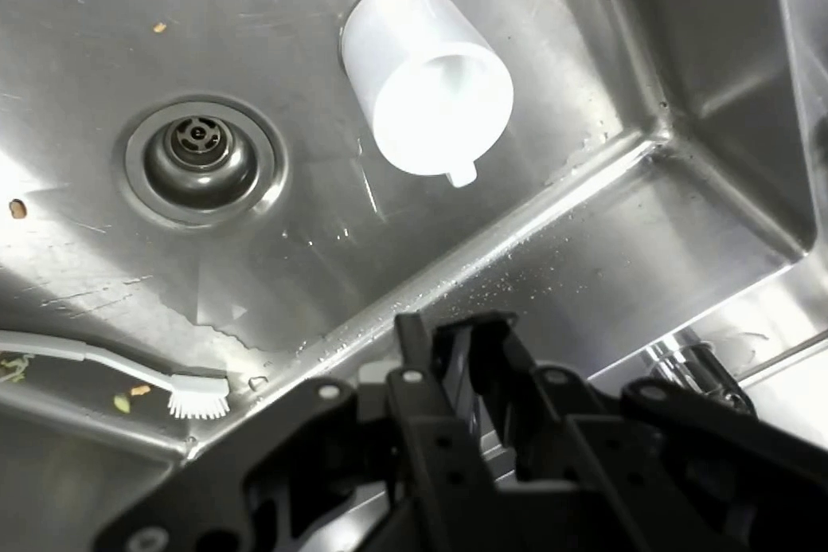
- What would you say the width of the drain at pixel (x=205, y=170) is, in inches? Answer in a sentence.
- For the drain at pixel (x=205, y=170), the width is 4.6 inches.
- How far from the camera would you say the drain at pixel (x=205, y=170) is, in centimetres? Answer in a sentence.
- The drain at pixel (x=205, y=170) lies at roughly 45.9 centimetres from the camera.
